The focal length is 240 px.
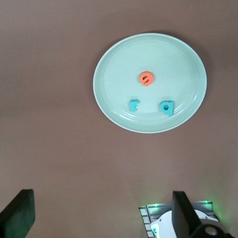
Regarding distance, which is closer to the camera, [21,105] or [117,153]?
[21,105]

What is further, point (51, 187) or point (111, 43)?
point (51, 187)

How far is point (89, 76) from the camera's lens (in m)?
0.442

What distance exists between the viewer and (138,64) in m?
0.416

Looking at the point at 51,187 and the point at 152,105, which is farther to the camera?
the point at 51,187

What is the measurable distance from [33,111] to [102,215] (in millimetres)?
388

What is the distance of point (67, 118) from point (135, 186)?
0.837 ft

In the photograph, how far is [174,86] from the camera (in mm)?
435

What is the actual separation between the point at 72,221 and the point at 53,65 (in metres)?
0.518

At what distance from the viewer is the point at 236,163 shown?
54.0 cm

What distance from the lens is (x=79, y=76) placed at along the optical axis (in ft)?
1.459

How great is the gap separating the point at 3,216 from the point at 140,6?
0.342 metres

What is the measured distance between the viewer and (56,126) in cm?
52.3

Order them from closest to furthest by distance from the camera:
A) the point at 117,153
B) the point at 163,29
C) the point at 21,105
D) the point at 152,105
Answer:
the point at 163,29 → the point at 152,105 → the point at 21,105 → the point at 117,153

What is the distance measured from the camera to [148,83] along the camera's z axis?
433 millimetres

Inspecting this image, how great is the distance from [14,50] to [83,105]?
0.162 metres

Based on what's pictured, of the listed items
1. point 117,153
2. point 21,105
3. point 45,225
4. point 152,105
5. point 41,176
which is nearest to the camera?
point 152,105

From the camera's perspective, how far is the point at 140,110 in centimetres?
46.9

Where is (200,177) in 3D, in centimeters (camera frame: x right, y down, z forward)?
(19.8, 14.0, 57.7)

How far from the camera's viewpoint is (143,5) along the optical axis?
36.1 cm

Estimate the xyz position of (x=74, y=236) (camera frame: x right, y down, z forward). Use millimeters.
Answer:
(-147, 387, 794)

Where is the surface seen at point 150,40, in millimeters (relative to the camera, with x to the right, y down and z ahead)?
(52, -129, 386)

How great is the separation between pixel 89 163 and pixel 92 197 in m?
0.136
